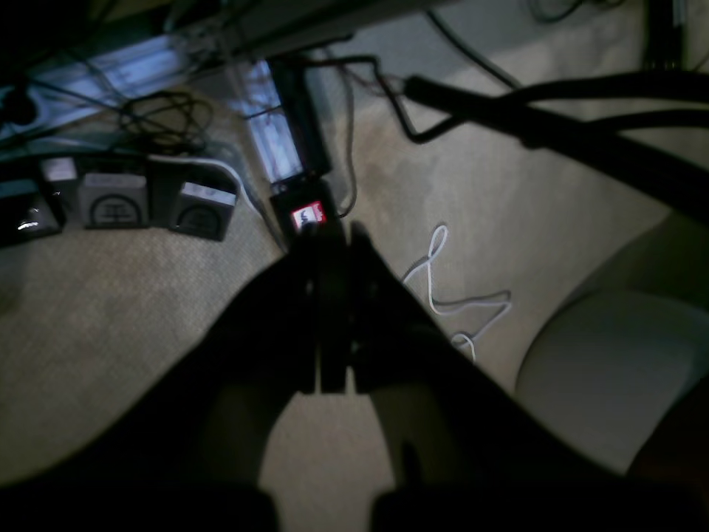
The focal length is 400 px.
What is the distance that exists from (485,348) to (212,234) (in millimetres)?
767

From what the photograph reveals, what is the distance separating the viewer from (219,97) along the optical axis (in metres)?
0.530

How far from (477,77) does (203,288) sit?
673mm

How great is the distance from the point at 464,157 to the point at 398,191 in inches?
6.30

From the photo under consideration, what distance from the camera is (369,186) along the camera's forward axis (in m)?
0.761

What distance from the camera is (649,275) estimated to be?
1265mm

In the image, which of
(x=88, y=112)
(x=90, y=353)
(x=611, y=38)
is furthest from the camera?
(x=611, y=38)

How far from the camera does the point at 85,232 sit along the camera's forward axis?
23.30 inches

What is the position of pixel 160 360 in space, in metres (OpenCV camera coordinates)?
(-0.356, 0.174, 0.712)

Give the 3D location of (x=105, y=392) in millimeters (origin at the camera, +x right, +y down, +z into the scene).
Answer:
(-448, 229, 692)

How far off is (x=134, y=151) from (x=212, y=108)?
0.415 ft

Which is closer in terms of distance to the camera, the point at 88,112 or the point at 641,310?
the point at 88,112

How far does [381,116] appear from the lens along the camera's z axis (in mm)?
711

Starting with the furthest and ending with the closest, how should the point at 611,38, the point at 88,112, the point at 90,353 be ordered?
the point at 611,38 → the point at 90,353 → the point at 88,112

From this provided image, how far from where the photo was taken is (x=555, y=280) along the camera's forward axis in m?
1.085

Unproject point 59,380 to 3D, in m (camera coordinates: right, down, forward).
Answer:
(-0.507, 0.198, 0.653)

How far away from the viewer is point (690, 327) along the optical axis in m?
0.984

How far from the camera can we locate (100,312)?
64.2 cm

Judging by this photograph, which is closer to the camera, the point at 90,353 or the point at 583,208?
the point at 90,353

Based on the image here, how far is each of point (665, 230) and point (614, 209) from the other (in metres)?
0.270

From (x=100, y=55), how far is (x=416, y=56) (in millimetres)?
529

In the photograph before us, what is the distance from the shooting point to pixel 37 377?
2.091 feet

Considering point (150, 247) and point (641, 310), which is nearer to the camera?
point (150, 247)
